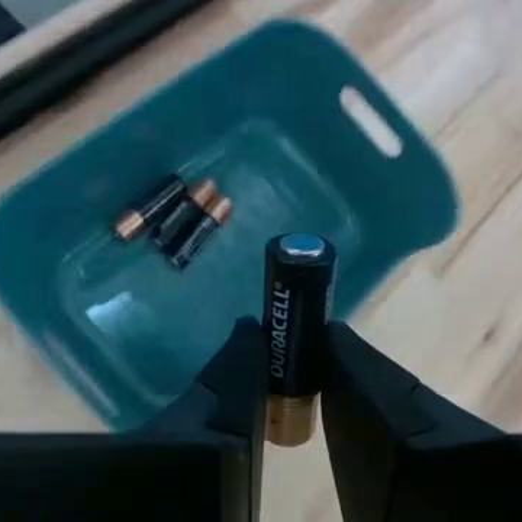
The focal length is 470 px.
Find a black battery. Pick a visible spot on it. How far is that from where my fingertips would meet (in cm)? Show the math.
Where the fingertips would meet: pixel (295, 349), depth ≈ 11.0 cm
Black battery: pixel (292, 311), depth ≈ 9.1 cm
Ahead = object depth − fingertip depth = 9.1 − 11.0 = -1.9 cm
Right of the fingertips ≈ -0.2 cm
Down from the fingertips ≈ -1.1 cm
Total distance = √(ahead² + right² + down²) = √((-1.9)² + (-0.2)² + (-1.1)²) = 2.2 cm
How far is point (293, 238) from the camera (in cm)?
9.2
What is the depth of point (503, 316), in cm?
32.6
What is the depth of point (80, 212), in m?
0.24
